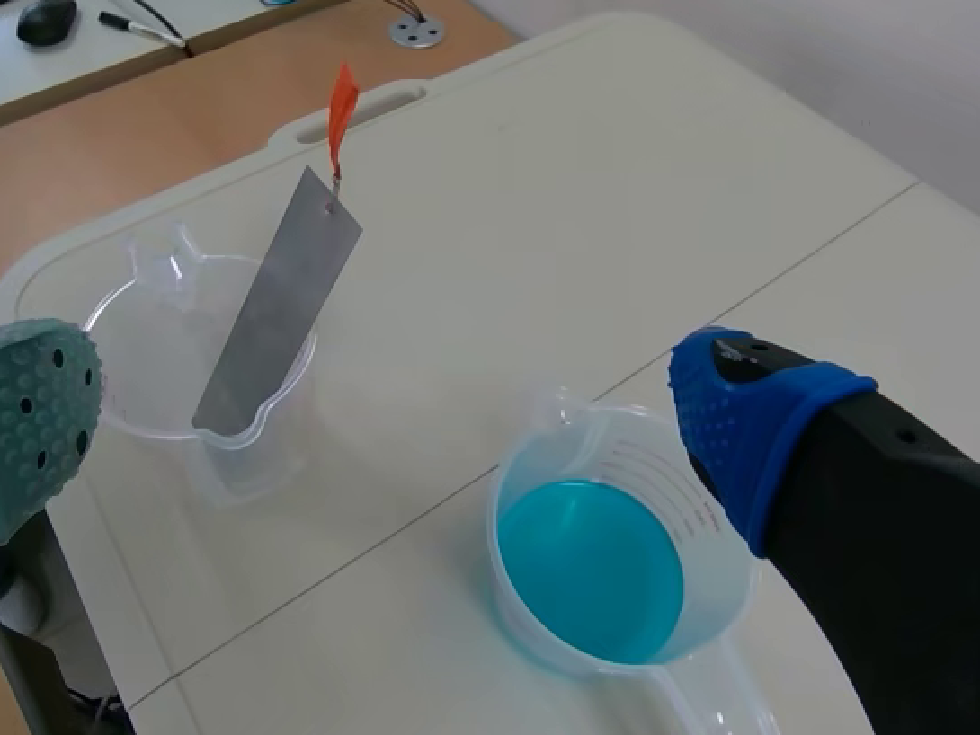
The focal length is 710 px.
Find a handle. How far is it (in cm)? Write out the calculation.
Location: (711, 687)
Endpoints: (691, 733), (761, 697)
Size in pixels = sqrt((761 - 691)**2 + (733 - 697)**2) = 79 px
Real size ~ 2.5 cm
Distance = focal length * real size / size in pixels = 710 * 2.5 / 79 = 22.5 cm
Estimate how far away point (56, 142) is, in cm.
79.2
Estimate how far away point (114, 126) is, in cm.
80.9
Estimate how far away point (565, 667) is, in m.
0.28
